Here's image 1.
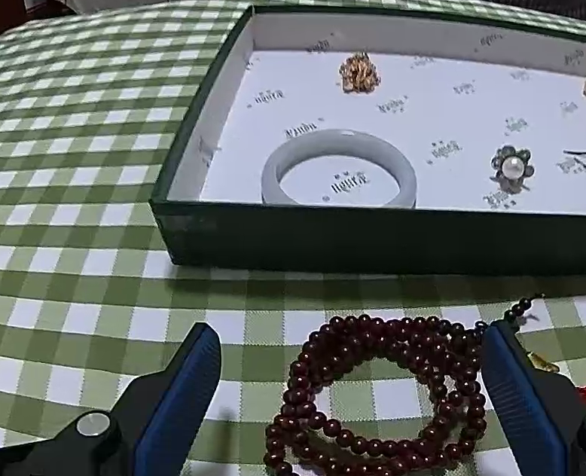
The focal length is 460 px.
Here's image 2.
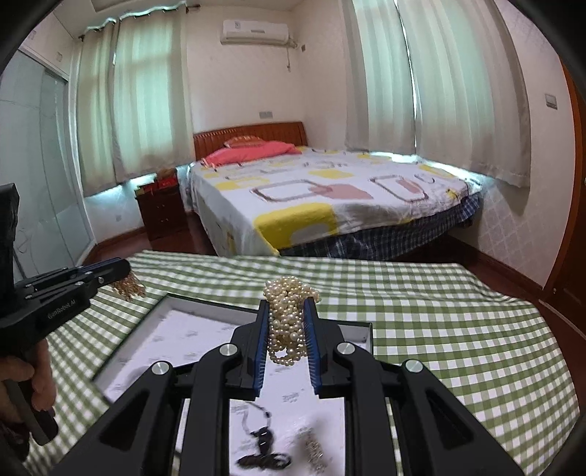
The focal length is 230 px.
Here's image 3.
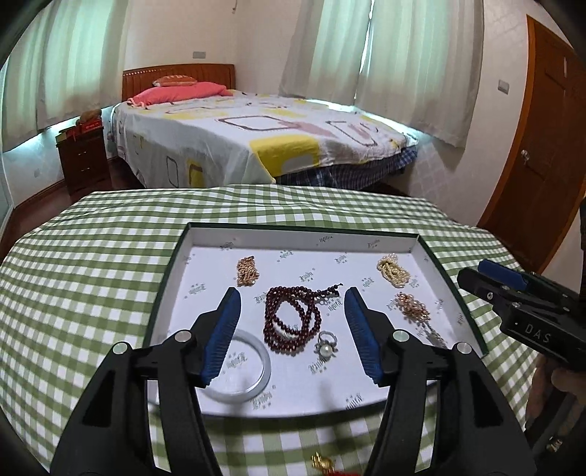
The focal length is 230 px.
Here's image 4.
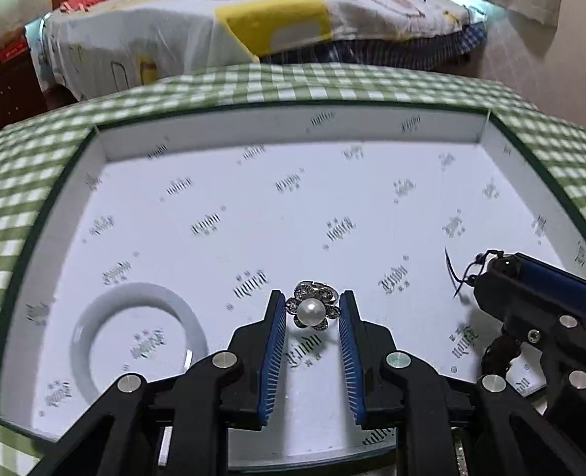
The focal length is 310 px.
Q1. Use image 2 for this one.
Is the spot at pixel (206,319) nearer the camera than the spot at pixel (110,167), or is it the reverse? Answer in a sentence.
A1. Of the spot at pixel (206,319) and the spot at pixel (110,167), nearest the camera position is the spot at pixel (206,319).

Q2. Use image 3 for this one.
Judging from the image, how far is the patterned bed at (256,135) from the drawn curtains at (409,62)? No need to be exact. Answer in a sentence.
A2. A straight line from the patterned bed at (256,135) to the drawn curtains at (409,62) would be 141 cm long.

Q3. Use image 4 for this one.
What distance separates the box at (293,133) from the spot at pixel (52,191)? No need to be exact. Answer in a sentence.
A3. From the box at (293,133) to the spot at pixel (52,191) it is 17 cm.

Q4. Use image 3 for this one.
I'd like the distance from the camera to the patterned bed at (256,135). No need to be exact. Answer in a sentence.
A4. The distance from the camera to the patterned bed at (256,135) is 50 cm.

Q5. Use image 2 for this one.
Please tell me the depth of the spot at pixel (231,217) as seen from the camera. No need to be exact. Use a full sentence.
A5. The camera's distance to the spot at pixel (231,217) comes out to 65 cm.

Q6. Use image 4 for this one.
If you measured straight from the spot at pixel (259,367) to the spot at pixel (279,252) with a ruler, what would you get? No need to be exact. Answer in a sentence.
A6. The distance of the spot at pixel (259,367) from the spot at pixel (279,252) is about 9 cm.

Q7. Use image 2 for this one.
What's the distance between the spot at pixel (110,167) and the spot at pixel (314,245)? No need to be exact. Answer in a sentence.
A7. The Euclidean distance from the spot at pixel (110,167) to the spot at pixel (314,245) measures 229 cm.

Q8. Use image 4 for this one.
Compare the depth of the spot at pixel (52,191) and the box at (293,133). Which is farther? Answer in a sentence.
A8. Of the pair the spot at pixel (52,191) and the box at (293,133), the one farther out is the box at (293,133).

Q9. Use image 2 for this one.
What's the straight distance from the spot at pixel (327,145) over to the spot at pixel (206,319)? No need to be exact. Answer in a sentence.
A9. Going straight from the spot at pixel (327,145) to the spot at pixel (206,319) covers 248 cm.

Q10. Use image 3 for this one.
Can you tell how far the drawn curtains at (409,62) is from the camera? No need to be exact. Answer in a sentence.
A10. The drawn curtains at (409,62) appear at a camera distance of 104 cm.

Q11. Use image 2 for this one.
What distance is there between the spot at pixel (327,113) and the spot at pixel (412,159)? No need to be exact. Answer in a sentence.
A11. The actual distance between the spot at pixel (327,113) and the spot at pixel (412,159) is close to 120 cm.

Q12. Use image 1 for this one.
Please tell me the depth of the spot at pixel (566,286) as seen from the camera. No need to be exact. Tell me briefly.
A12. The spot at pixel (566,286) sits 17 cm from the camera.

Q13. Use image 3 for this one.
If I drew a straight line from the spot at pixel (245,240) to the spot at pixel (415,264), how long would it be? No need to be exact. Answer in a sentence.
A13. A string stretched from the spot at pixel (245,240) to the spot at pixel (415,264) would measure 25 cm.

